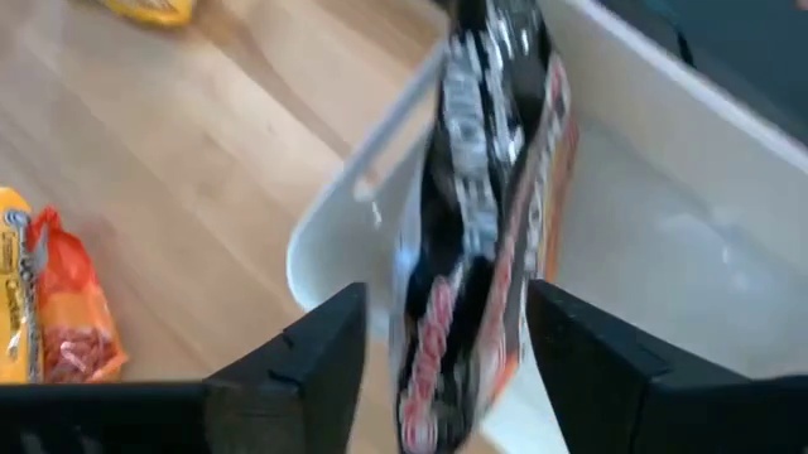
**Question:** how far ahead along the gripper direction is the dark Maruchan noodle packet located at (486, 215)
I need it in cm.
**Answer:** 0.6 cm more.

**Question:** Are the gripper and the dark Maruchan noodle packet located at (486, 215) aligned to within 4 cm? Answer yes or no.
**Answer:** Yes.

